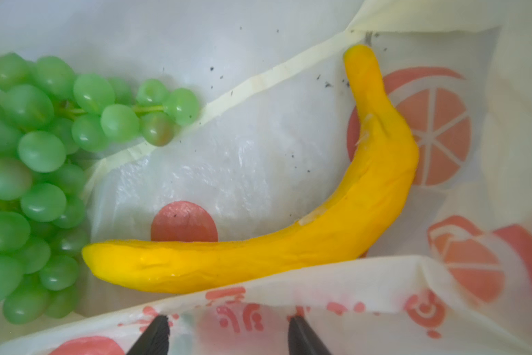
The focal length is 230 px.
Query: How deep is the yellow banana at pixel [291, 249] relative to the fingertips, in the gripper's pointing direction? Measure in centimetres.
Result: 2.8 centimetres
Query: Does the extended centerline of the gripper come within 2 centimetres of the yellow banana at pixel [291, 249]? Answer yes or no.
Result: no
